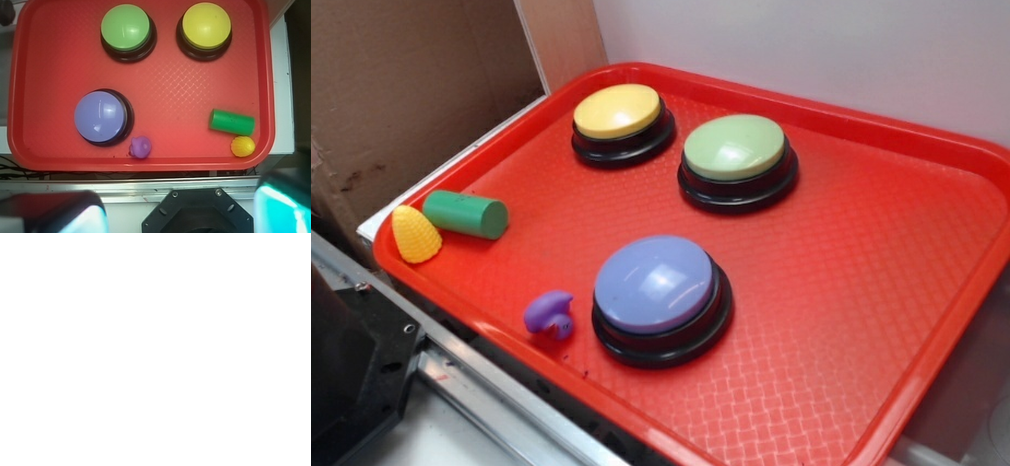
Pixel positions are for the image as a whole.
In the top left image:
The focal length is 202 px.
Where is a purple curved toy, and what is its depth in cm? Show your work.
Pixel: (140, 146)
Edges: (129, 147), (151, 147)
Size in pixels = 151 − 129 = 22 px
Physical size ≈ 3.1 cm
Depth = focal length × physical size ÷ size in pixels = 202 × 3.1 ÷ 22 = 28.5 cm
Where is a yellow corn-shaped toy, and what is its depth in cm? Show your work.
Pixel: (243, 146)
Edges: (230, 146), (255, 146)
Size in pixels = 255 − 230 = 25 px
Physical size ≈ 3.5 cm
Depth = focal length × physical size ÷ size in pixels = 202 × 3.5 ÷ 25 = 28.3 cm
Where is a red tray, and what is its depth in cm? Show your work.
Pixel: (52, 73)
Edges: (11, 77), (271, 77)
Size in pixels = 271 − 11 = 260 px
Physical size ≈ 41.0 cm
Depth = focal length × physical size ÷ size in pixels = 202 × 41.0 ÷ 260 = 31.9 cm
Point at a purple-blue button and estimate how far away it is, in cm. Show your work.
Pixel: (101, 115)
Edges: (101, 91), (101, 144)
Size in pixels = 144 − 91 = 53 px
Physical size ≈ 7.7 cm
Depth = focal length × physical size ÷ size in pixels = 202 × 7.7 ÷ 53 = 29.3 cm
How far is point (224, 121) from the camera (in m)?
0.293
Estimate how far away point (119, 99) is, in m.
0.292
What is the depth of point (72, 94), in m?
0.316
